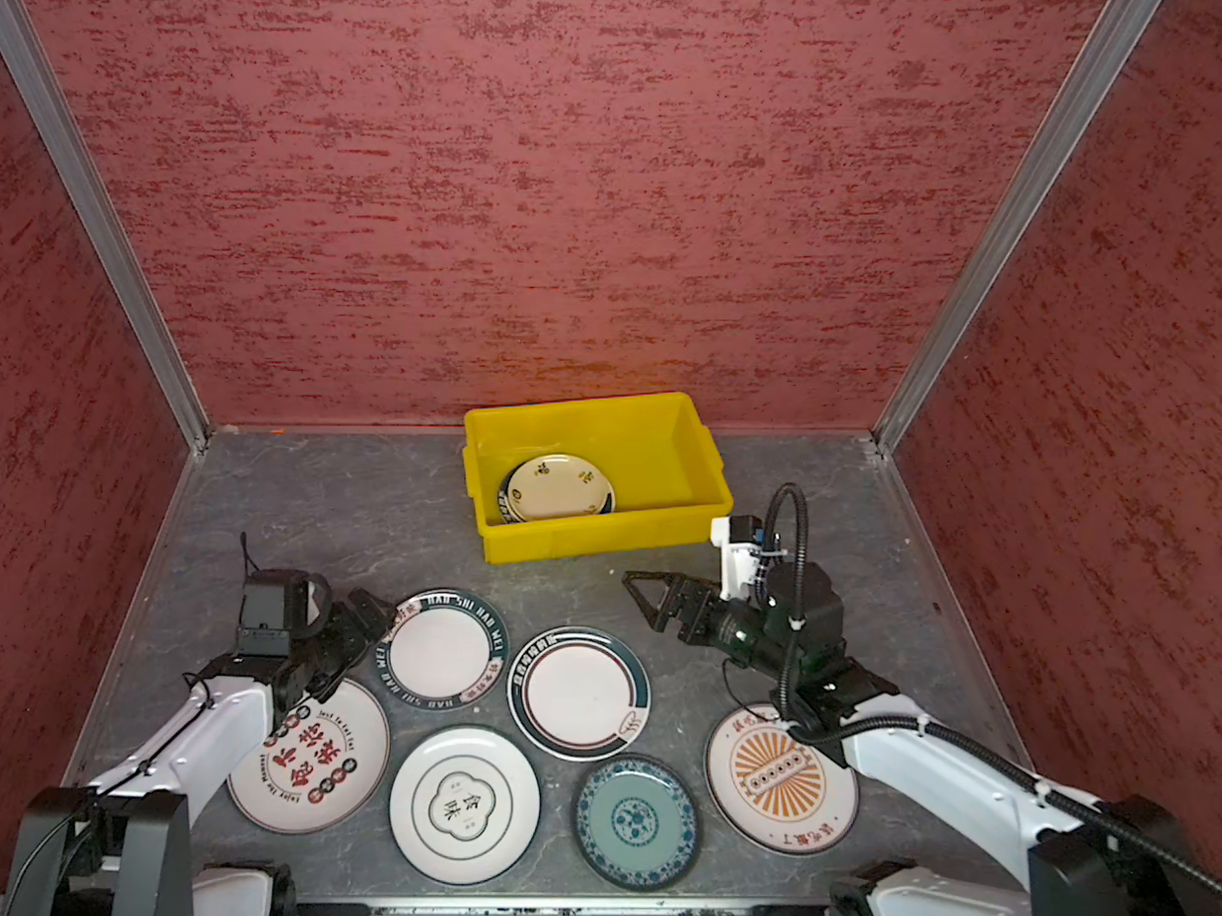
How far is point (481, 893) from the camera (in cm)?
78.8
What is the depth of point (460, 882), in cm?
78.3
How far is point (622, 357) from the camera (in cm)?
115.7
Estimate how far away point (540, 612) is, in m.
1.024
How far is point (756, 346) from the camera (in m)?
1.152
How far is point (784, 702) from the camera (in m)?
0.650
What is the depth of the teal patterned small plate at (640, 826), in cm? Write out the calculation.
Physical size ≈ 15.0 cm
Edge pixels: (594, 872), (686, 781)
Size in pixels = √((686 - 594)² + (872 - 781)²) = 129 px
Focal length ≈ 720 px
Depth = focal length × physical size / size in pixels = 720 × 15.0 / 129 = 83.7 cm
